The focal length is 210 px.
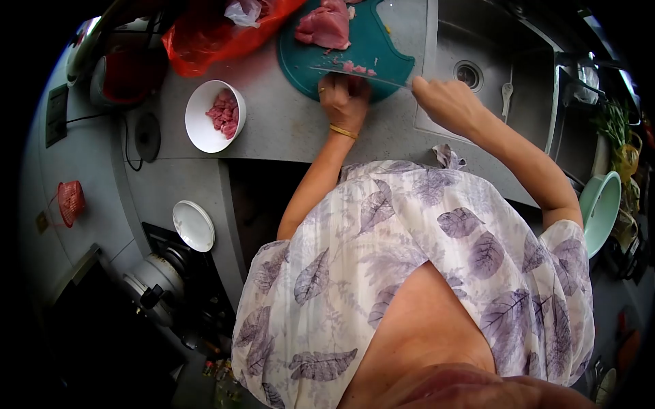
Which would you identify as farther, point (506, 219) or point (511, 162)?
point (511, 162)

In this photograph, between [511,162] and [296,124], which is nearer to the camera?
[511,162]

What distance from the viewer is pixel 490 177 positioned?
1.335ft

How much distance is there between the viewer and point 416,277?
162mm

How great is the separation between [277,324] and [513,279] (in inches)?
8.03

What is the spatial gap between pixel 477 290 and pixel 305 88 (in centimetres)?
42.2

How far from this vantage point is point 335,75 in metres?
0.29

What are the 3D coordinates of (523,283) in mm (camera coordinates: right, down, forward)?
(151, 54, 121)

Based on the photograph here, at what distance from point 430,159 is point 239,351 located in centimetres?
46.2

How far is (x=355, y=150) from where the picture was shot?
421 mm

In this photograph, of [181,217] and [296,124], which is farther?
[181,217]

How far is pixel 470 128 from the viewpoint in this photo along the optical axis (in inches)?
8.63

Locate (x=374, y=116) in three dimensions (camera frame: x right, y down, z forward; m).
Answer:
(0.065, -0.202, 0.377)

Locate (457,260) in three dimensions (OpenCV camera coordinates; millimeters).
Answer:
(100, 36, 160)

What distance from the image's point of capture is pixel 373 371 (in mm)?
117

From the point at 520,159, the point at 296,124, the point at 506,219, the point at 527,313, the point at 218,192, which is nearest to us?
the point at 527,313

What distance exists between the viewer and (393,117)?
37.4cm

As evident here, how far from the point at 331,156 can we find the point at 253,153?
20.9 centimetres

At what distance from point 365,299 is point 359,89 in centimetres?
33.2

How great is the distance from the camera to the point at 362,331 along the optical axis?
13.7 cm

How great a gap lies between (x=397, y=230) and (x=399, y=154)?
26.8cm

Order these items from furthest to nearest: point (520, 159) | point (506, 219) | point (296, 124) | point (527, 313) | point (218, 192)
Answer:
point (218, 192) → point (296, 124) → point (520, 159) → point (506, 219) → point (527, 313)

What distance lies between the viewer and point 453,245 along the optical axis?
0.17m
